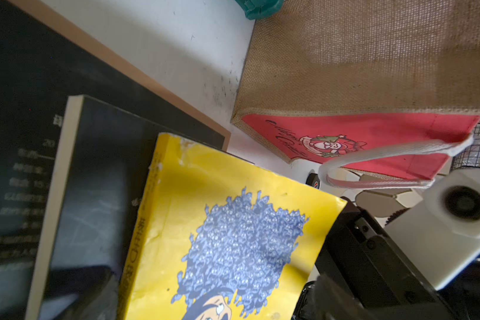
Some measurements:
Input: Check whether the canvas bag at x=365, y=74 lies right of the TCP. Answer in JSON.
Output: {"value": true}
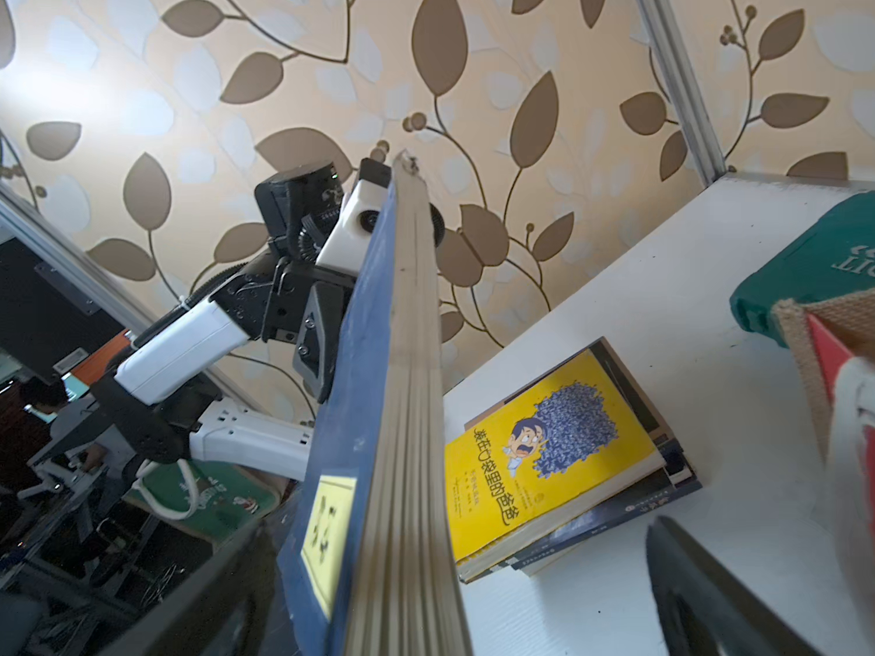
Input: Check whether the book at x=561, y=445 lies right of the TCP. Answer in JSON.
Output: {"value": true}
